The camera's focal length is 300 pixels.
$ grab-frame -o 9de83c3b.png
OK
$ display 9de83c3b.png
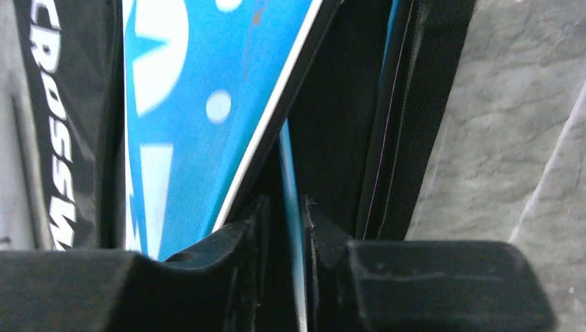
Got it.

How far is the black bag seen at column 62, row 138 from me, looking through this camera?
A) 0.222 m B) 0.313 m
B) 0.313 m

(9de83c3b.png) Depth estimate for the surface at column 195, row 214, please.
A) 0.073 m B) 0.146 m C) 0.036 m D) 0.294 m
B) 0.146 m

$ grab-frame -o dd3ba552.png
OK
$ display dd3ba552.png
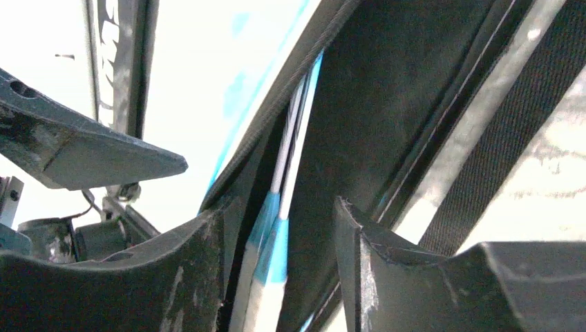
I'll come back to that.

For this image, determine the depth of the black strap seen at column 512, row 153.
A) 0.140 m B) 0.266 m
A) 0.140 m

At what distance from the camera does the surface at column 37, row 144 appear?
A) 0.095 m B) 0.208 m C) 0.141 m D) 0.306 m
C) 0.141 m

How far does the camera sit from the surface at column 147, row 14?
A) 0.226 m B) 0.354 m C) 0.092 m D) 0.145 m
B) 0.354 m

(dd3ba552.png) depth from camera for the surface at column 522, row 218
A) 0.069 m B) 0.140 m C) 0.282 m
B) 0.140 m

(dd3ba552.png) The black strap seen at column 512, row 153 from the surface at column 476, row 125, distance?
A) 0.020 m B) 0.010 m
A) 0.020 m

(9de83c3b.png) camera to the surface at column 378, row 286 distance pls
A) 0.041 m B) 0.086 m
A) 0.041 m

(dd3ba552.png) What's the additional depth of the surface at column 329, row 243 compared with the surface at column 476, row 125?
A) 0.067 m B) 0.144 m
A) 0.067 m

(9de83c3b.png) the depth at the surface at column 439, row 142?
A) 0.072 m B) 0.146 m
B) 0.146 m

